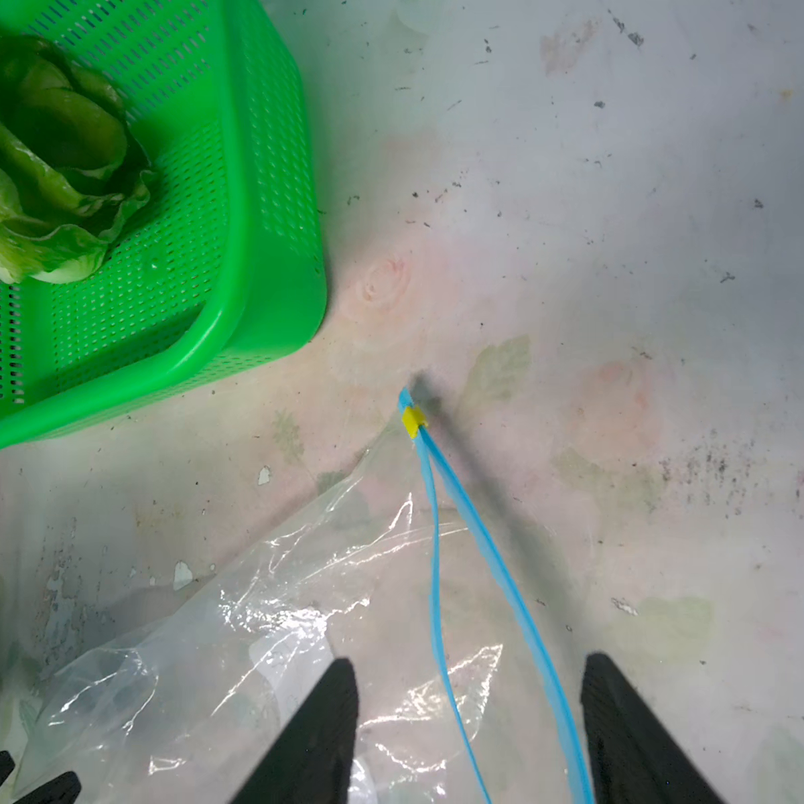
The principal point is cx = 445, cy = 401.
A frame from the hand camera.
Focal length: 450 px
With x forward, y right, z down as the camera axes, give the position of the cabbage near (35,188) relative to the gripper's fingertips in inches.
(7.3, -10.4, -7.2)

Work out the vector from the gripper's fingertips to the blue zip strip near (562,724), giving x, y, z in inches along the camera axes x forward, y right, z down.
(4.7, 1.9, 3.4)

